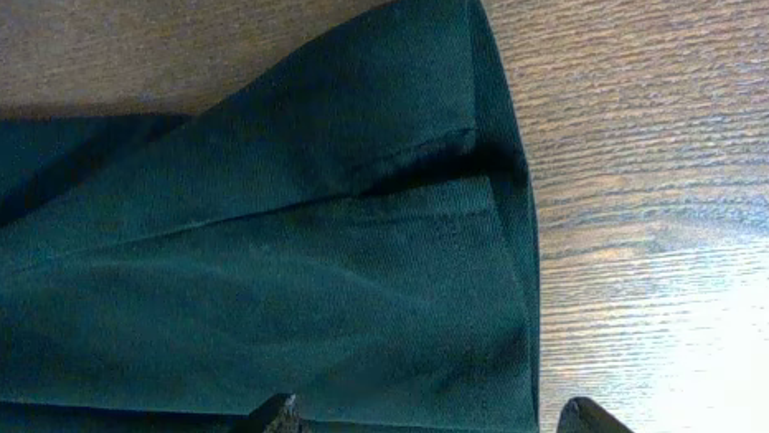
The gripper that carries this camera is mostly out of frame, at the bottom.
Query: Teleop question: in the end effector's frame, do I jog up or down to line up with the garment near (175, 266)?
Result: down
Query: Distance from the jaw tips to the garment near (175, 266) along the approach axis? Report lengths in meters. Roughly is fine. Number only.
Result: 0.11
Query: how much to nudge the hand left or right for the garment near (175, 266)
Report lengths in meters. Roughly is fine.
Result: 0.10 to the left
